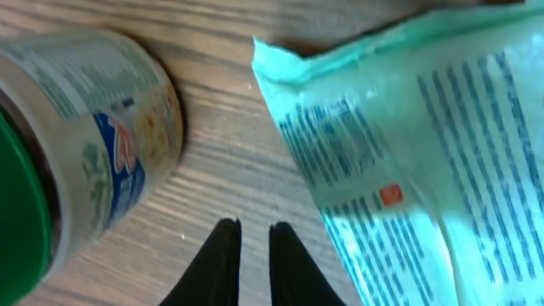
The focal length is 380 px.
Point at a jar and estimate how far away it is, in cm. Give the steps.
Pixel: (39, 115)
Edge pixels: (18, 39), (45, 277)
Apparent span = √((45 - 18)² + (277 - 39)²) = 240 px
Actual span ≈ 5.9 cm
Depth = focal length × actual span / apparent span = 380 × 5.9 / 240 = 9.3 cm
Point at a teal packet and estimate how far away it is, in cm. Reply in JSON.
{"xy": [450, 121], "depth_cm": 8.9}
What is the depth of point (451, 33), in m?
0.088
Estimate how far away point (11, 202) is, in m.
0.074
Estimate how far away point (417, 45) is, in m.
0.092
